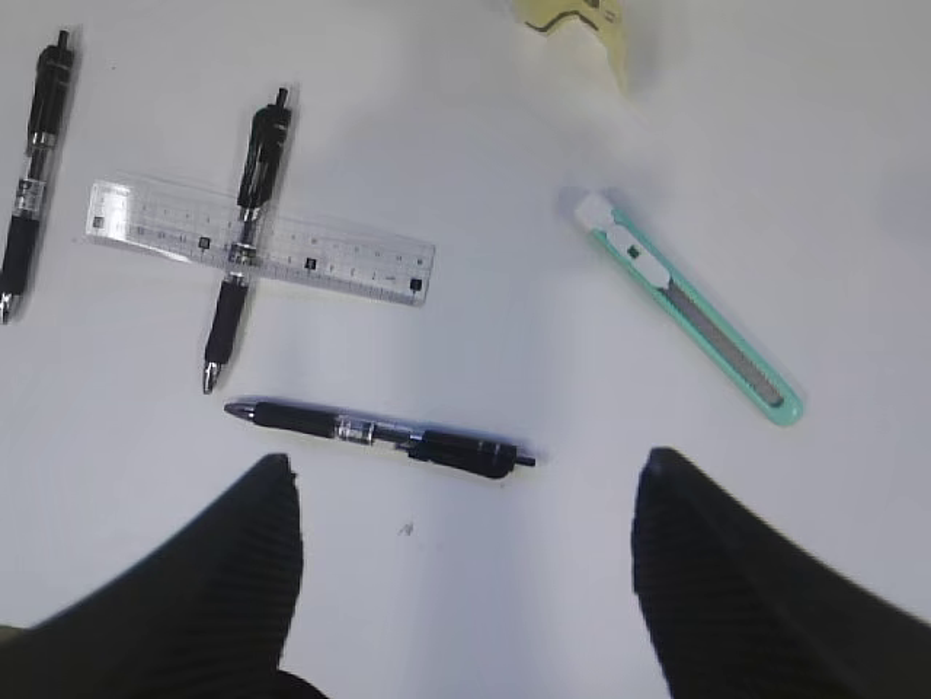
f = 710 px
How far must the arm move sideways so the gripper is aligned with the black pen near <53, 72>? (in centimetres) left: 19
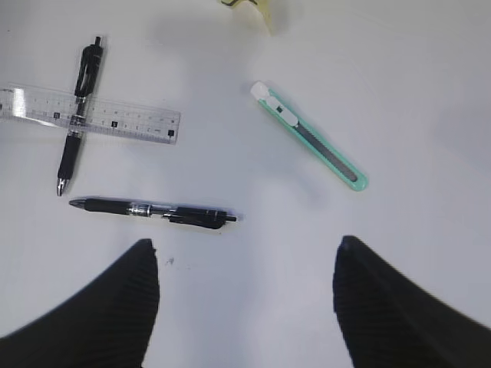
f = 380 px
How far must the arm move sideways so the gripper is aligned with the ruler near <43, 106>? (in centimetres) left: 18
